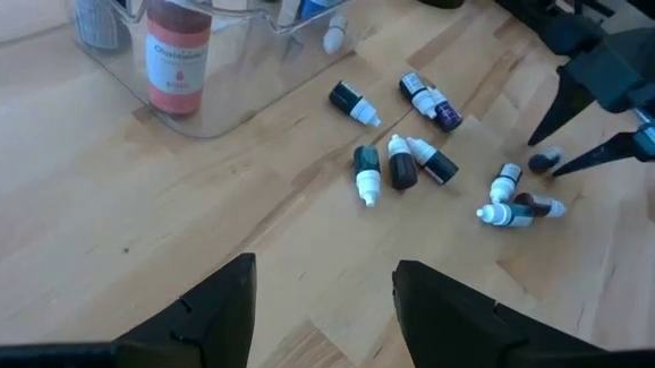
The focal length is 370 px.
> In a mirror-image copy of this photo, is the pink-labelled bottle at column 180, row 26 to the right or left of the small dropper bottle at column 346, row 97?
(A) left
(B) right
(B) right
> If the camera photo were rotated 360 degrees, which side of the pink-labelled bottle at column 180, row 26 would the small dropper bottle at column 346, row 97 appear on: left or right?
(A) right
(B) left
(A) right
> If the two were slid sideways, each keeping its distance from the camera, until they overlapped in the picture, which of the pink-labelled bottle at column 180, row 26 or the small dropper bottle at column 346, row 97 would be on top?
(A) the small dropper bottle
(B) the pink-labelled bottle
(B) the pink-labelled bottle
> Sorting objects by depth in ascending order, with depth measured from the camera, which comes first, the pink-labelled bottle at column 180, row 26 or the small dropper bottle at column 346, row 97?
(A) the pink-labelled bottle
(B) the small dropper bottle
(A) the pink-labelled bottle
